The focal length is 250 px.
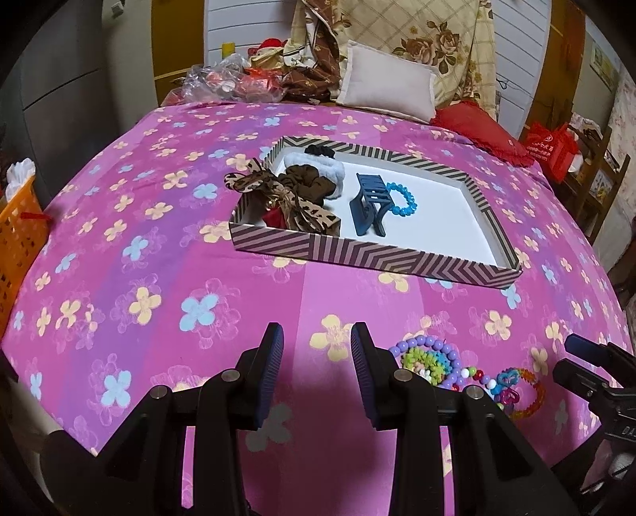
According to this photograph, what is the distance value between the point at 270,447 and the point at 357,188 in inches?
12.65

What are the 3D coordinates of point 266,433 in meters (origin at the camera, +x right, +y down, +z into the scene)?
(-0.037, 0.119, 0.142)

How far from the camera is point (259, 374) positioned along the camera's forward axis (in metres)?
0.080

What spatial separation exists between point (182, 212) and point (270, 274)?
162 millimetres

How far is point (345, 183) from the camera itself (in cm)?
33.7

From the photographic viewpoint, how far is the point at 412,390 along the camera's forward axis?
0.068 meters

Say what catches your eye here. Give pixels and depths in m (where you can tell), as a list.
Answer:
- red cushion (480, 130): 0.623 m
- leopard bow (278, 194): 0.247 m
- orange basket (20, 234)
- zigzag-striped tray (357, 254): 0.224 m
- purple bead bracelet (454, 364)
- blue bead bracelet (401, 198)

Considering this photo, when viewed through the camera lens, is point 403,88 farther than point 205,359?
Yes

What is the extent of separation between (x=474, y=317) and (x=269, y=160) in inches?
12.61

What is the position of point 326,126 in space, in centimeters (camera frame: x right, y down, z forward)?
(1.8, -33.3, 51.1)

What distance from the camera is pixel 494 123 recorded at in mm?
632

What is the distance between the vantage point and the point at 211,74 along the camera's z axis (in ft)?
2.234

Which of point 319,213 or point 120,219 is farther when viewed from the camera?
point 120,219

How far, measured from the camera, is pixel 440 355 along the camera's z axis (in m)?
0.175

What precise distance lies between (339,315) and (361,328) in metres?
0.097

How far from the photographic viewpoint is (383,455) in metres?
0.135

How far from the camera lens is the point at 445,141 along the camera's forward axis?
54.9 centimetres

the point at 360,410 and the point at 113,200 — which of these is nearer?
the point at 360,410
